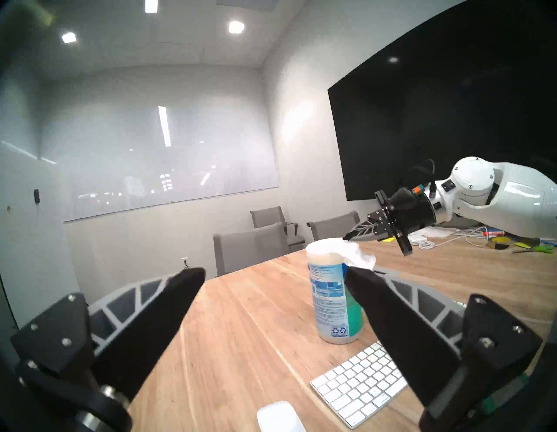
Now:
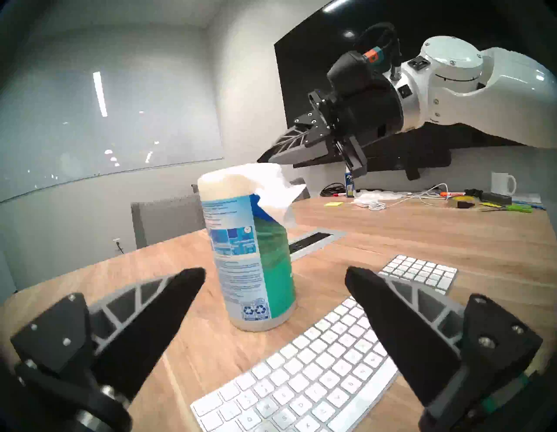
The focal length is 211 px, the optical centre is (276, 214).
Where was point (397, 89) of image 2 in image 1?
[432, 204]
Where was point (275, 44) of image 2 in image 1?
[328, 90]
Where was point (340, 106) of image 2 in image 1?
[396, 212]
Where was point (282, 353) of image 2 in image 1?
[358, 356]
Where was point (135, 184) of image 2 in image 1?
[202, 210]
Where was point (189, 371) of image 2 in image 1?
[301, 365]
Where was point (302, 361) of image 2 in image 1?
[370, 361]
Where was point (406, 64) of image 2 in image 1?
[440, 185]
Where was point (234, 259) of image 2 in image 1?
[329, 299]
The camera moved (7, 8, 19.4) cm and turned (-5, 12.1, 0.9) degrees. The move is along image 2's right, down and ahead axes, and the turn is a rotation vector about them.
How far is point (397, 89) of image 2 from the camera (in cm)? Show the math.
Match in image 1: (432, 204)
Lens distortion: too large to triangulate
Estimated depth ~ 20.7 cm
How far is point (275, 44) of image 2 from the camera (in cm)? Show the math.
Match in image 1: (328, 90)
Lens distortion: too large to triangulate
Estimated depth ~ 144.0 cm
